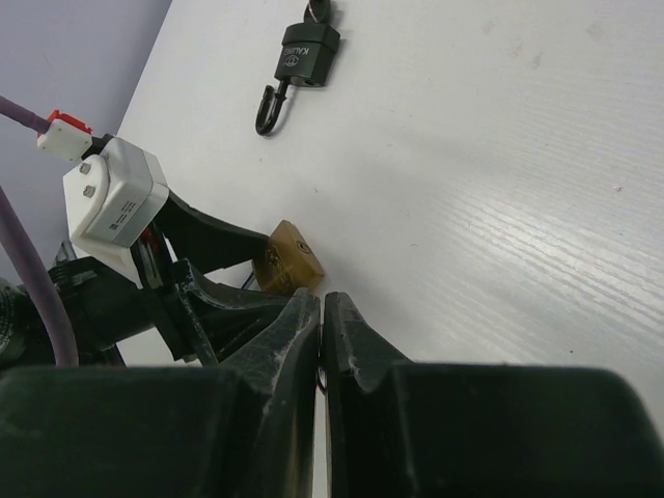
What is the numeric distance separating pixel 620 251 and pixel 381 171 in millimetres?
159

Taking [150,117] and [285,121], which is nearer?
[285,121]

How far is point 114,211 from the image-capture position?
0.195 m

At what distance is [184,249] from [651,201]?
0.294 m

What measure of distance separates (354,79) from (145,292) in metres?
0.237

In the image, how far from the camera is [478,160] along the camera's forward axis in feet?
0.834

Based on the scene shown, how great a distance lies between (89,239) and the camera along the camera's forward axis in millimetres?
198

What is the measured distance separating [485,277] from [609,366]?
0.240 ft

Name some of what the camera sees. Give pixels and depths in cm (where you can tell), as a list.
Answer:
- black padlock (301, 57): 35.4 cm
- key (320, 379)

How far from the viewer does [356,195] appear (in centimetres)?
31.3

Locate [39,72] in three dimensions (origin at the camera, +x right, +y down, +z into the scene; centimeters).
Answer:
(-44.1, -26.5, 61.3)

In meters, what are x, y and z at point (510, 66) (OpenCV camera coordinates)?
(0.114, -0.113, 0.254)

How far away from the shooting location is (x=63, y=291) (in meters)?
0.240

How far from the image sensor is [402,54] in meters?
0.314

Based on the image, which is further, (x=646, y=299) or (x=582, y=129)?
(x=582, y=129)

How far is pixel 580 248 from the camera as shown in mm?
208

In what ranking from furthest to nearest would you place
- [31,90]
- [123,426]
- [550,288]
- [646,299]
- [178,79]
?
[31,90] > [178,79] > [550,288] > [646,299] > [123,426]

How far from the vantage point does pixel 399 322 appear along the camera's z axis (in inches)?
10.45
